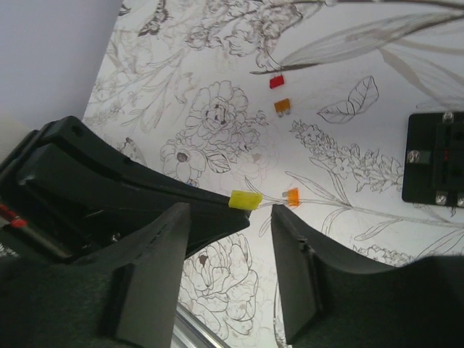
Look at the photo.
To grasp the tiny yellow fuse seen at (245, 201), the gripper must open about 1.2cm.
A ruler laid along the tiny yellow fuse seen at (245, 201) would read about 1.9cm.
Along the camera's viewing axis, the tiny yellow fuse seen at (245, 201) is 17.6cm out.
